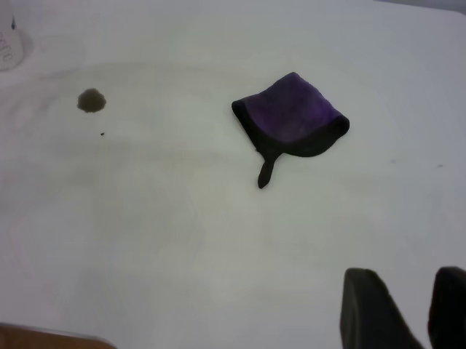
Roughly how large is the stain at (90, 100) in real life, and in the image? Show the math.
Actual span ≈ 3.6 cm
Edges: (78, 100), (105, 100)
Apparent span = 105 − 78 = 27 px
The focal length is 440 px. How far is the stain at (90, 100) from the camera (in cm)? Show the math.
Depth = focal length × actual span ÷ apparent span = 440 × 3.6 ÷ 27 = 58.7 cm
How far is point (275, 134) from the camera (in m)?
0.562
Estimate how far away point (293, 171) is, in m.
0.550
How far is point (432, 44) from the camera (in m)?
0.675
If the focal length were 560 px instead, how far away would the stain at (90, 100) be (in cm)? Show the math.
Depth = focal length × actual span ÷ apparent span = 560 × 3.6 ÷ 27 = 74.7 cm
